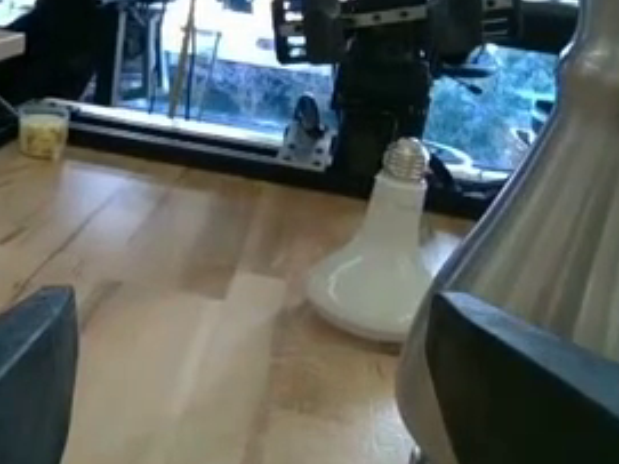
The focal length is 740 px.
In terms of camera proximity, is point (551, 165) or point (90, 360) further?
point (90, 360)

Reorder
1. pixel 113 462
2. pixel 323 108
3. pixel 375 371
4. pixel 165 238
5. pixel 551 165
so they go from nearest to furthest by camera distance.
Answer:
pixel 551 165 → pixel 113 462 → pixel 375 371 → pixel 165 238 → pixel 323 108

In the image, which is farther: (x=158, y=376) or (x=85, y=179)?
(x=85, y=179)

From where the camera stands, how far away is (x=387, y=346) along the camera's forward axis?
1.711ft

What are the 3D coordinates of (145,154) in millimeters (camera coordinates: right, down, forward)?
(-183, -86, 807)

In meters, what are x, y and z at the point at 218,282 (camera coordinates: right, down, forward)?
(-0.070, 0.038, 0.560)

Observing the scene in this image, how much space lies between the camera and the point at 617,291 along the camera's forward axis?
19.5 cm

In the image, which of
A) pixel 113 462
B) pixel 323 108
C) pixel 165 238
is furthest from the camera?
pixel 323 108

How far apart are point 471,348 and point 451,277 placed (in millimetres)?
115

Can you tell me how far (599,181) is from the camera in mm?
191

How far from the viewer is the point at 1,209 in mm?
613

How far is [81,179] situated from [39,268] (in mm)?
212

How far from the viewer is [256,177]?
2.637ft

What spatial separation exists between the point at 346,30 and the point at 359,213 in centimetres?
21.3

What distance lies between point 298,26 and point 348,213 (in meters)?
0.22

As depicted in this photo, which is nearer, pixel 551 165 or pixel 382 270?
pixel 551 165

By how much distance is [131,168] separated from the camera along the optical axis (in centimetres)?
77.3

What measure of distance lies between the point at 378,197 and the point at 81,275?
0.722 feet

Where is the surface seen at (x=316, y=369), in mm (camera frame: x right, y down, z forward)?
(2, 85, 477)

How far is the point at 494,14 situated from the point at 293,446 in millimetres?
366

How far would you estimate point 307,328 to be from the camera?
0.52 metres

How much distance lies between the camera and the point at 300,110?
85.0cm

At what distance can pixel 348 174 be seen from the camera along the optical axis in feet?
2.60
